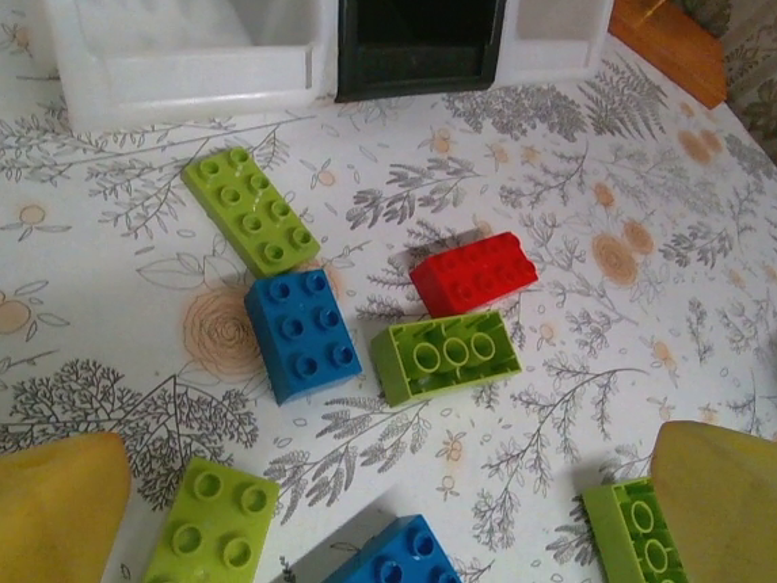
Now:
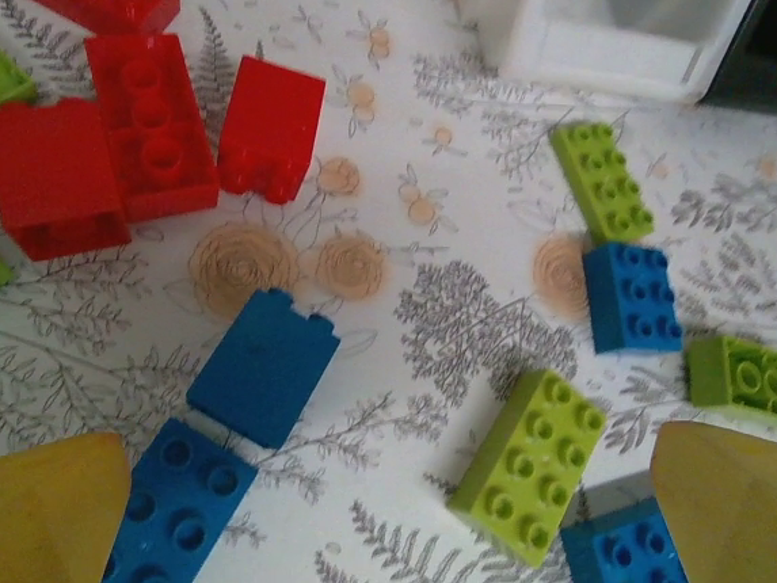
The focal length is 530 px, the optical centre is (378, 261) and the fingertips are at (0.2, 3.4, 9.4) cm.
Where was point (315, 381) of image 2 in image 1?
out of view
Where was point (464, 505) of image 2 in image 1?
out of view
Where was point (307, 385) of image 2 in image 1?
out of view
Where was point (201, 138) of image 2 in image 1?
out of view
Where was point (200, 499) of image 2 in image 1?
out of view
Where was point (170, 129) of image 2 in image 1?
out of view
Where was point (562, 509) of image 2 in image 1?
out of view
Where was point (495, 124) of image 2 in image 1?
[107, 181]
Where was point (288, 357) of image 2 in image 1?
out of view
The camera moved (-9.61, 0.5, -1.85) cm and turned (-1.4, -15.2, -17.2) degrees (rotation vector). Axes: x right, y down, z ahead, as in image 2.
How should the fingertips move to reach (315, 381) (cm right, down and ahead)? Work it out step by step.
Match in image 1: out of view, so can't triangulate
Depth by eye: about 16.2 cm
Right of the camera = (x - centre x) * depth / focal length = (315 - 378) * 16.2 / 530 = -1.9 cm
Down from the camera = (y - centre y) * depth / focal length = (381 - 261) * 16.2 / 530 = 3.7 cm
Offset = (right, down, depth) - fingertips = (-1.9, 3.7, 16.2) - (0.2, 3.4, 9.4) = (-2.1, 0.3, 6.8) cm
If I closed now, would that point be between the fingertips? no
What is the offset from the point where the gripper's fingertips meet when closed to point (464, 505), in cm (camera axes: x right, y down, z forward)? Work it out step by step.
Match in image 1: out of view, so can't triangulate
Depth by eye: about 18.5 cm
Right of the camera = (x - centre x) * depth / focal length = (464 - 378) * 18.5 / 530 = 3.0 cm
Down from the camera = (y - centre y) * depth / focal length = (505 - 261) * 18.5 / 530 = 8.5 cm
Offset = (right, down, depth) - fingertips = (3.0, 8.5, 18.5) - (0.2, 3.4, 9.4) = (2.8, 5.1, 9.1) cm
If I closed now, would that point be between the fingertips? no
